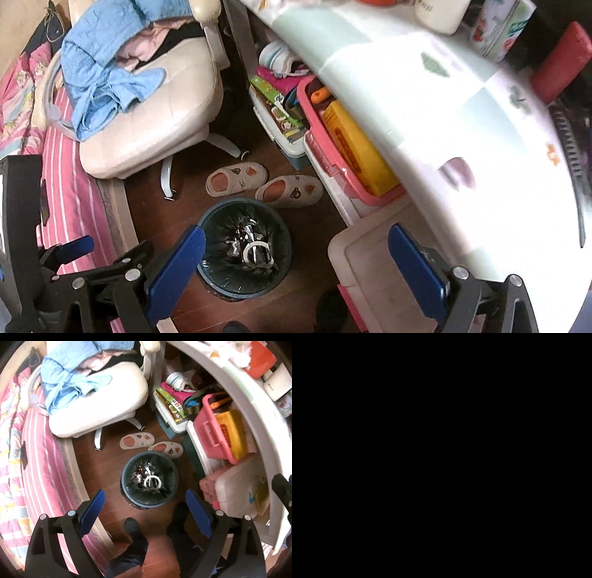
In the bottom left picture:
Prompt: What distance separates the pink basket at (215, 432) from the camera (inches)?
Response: 12.1 inches

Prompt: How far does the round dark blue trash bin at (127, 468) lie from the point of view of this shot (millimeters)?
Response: 545 millimeters

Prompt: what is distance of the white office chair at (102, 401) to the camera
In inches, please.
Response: 15.1 inches

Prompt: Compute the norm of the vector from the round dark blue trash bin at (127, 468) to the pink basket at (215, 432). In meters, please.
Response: 0.415 meters

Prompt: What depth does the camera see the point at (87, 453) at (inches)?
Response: 32.9 inches

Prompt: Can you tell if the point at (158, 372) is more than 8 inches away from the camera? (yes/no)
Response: Yes

